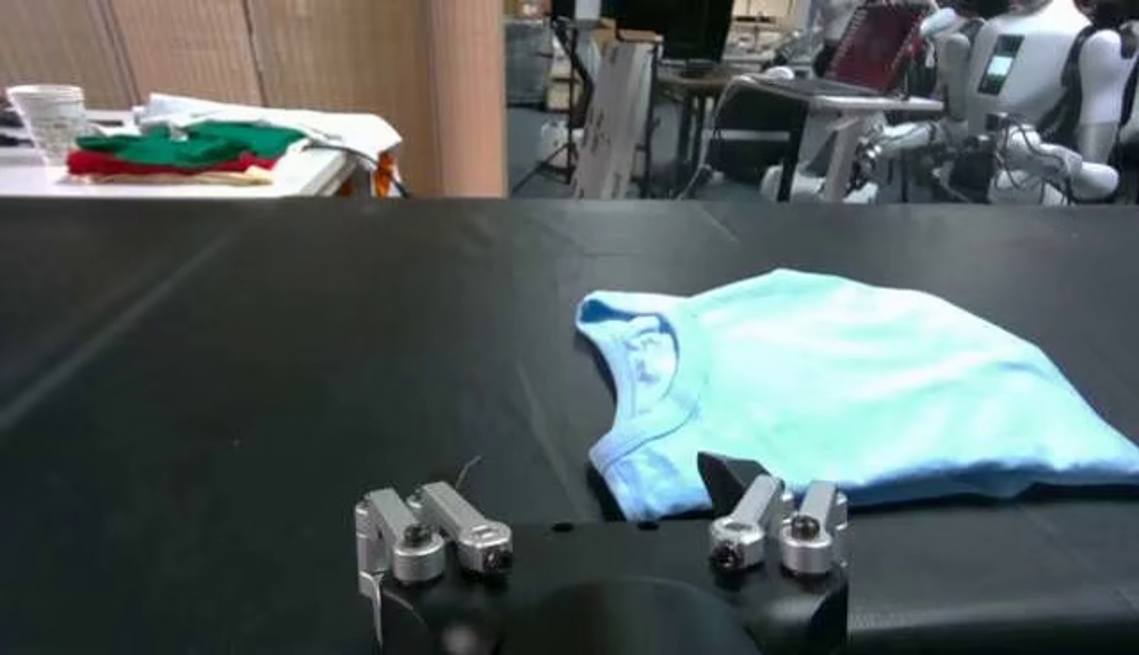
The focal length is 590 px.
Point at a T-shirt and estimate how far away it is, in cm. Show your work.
Location: (855, 385)
Opposite edges: (614, 401), (1061, 372)
Size in pixels = sqrt((1061 - 614)**2 + (401 - 372)**2) = 448 px
Physical size ~ 27.5 cm
Depth = focal length * physical size / size in pixels = 590 * 27.5 / 448 = 36.2 cm
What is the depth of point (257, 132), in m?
0.834
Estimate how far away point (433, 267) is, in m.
0.529
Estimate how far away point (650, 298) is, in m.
0.425
